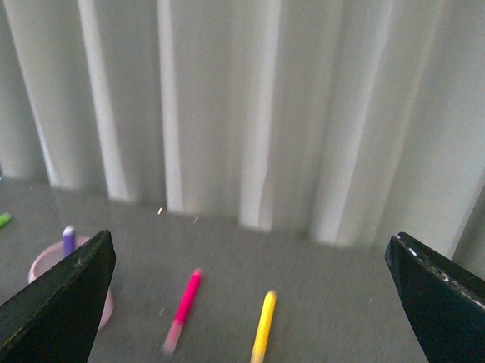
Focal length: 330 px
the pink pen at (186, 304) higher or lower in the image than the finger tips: Lower.
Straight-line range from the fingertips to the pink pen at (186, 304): 0.43m.
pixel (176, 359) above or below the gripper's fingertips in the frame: Below.
